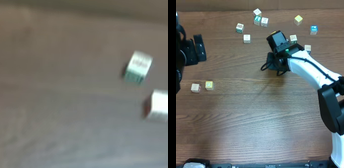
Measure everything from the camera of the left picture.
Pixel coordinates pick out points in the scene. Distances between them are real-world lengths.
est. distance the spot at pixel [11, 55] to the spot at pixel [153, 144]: 26.4 cm
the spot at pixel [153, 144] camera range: 51.6 cm
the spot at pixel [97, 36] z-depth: 59.9 cm
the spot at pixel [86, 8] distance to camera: 62.7 cm
